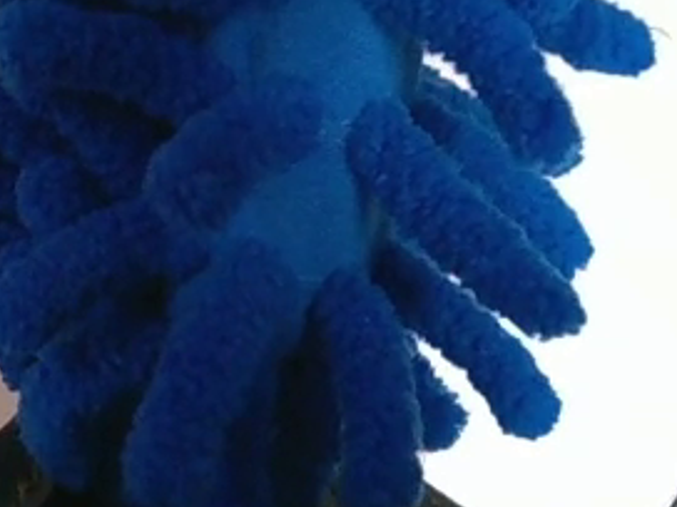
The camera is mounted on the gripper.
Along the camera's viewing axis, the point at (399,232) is 10.0 cm out.
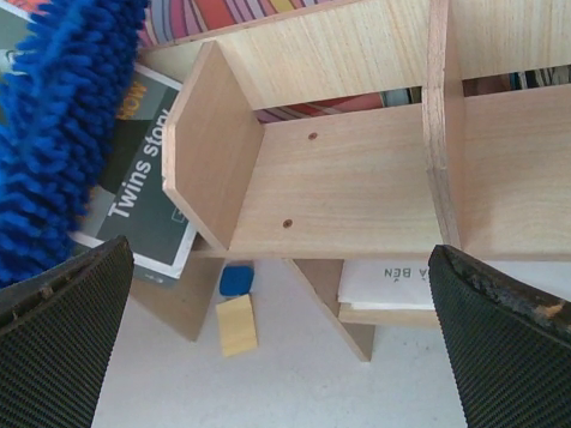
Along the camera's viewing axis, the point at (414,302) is 42.7 cm out.
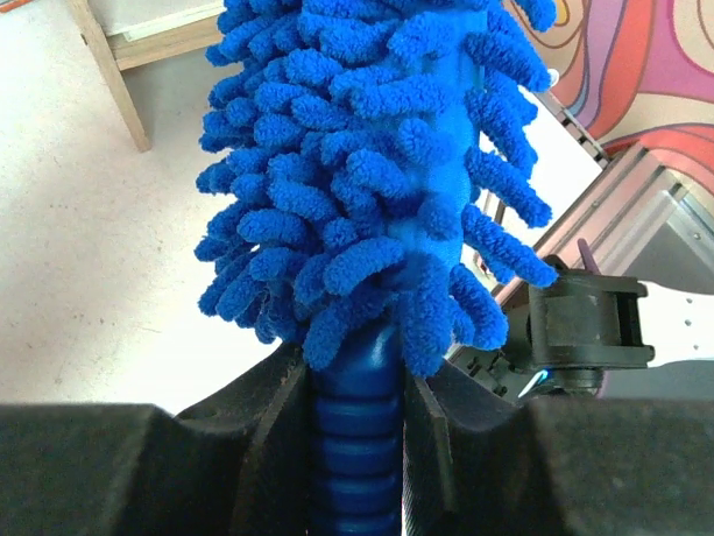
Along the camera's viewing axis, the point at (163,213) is 41.1 cm out.
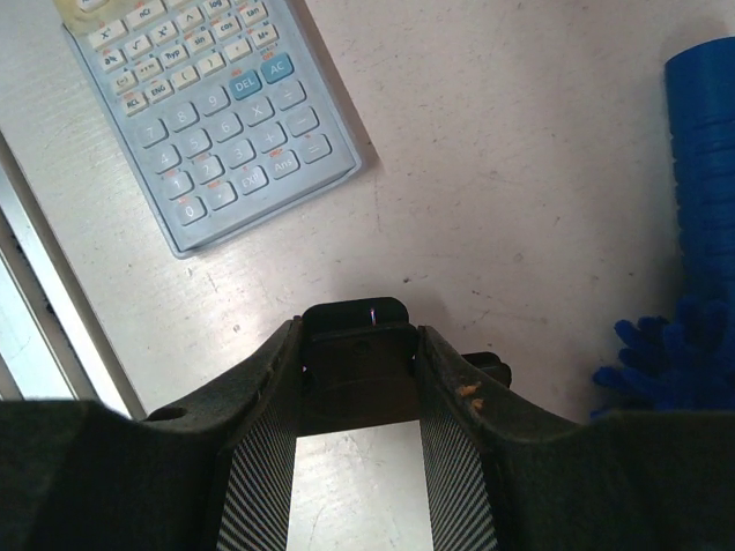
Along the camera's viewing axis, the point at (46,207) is 18.7 cm out.
